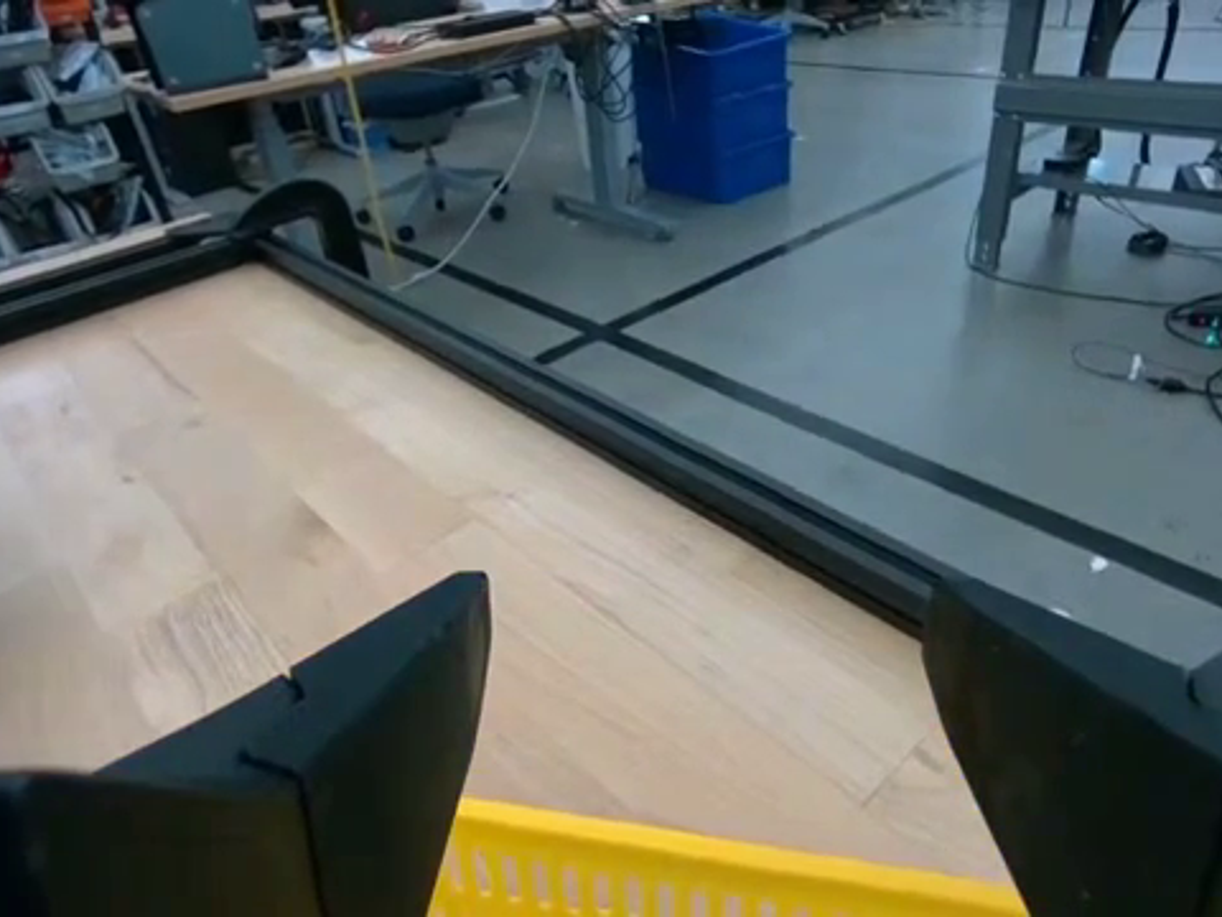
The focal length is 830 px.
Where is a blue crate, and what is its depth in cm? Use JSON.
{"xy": [724, 177], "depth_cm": 326.2}
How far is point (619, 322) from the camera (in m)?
2.58
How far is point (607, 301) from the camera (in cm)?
271.6
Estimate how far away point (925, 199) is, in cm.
321.3
